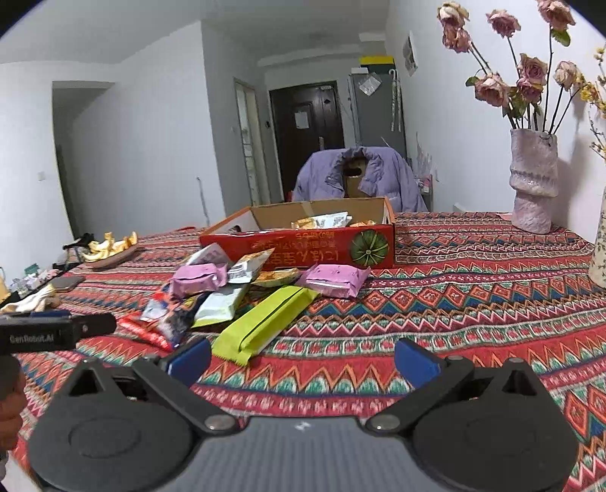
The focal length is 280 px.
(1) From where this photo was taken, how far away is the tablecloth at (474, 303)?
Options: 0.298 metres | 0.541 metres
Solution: 0.298 metres
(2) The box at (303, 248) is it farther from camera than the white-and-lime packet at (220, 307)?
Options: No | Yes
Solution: Yes
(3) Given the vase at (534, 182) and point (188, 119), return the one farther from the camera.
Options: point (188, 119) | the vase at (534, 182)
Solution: point (188, 119)
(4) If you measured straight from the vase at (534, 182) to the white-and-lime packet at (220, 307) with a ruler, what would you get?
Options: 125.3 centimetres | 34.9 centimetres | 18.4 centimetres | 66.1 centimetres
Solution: 66.1 centimetres
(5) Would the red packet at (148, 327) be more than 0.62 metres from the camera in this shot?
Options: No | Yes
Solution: No
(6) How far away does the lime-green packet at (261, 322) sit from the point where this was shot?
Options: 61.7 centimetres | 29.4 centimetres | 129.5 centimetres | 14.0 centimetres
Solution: 29.4 centimetres
